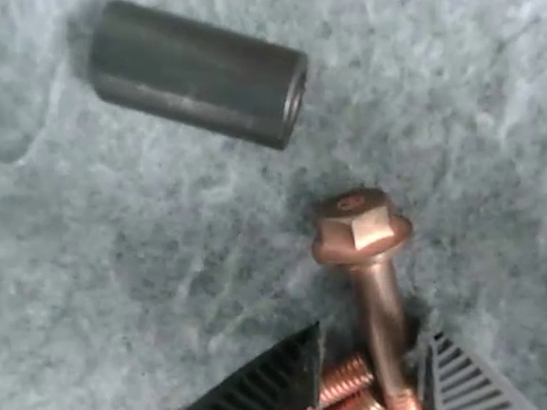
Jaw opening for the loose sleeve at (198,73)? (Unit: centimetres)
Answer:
1.6 cm
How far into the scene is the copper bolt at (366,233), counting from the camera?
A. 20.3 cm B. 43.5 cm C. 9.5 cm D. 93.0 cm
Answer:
C
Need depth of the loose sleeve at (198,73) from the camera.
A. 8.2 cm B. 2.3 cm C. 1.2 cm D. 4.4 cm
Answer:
A
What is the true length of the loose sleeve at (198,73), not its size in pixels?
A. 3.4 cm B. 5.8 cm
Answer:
A
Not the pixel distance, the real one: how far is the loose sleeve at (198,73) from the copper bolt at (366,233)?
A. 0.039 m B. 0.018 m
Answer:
A
